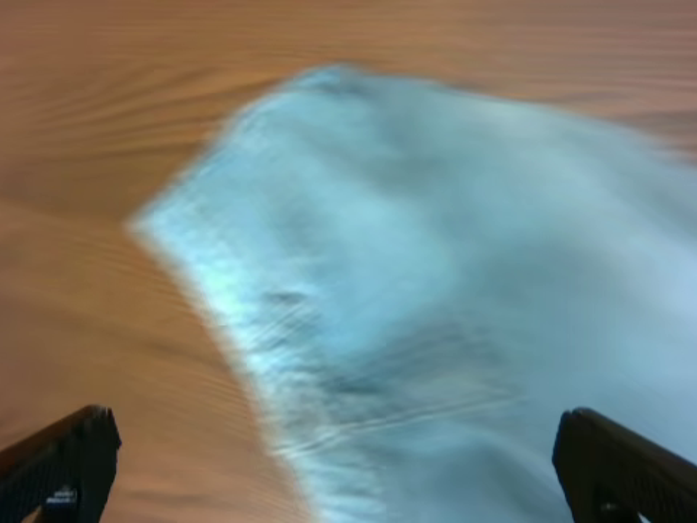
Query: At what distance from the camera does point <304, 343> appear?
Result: Approximately 29.2 centimeters.
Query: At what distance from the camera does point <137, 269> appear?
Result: I'd say 33.8 centimeters.
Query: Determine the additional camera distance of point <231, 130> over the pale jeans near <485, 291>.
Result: My estimate is 6.1 centimeters.
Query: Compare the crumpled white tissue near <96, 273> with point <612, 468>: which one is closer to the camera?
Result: I can't spot any crumpled white tissue.
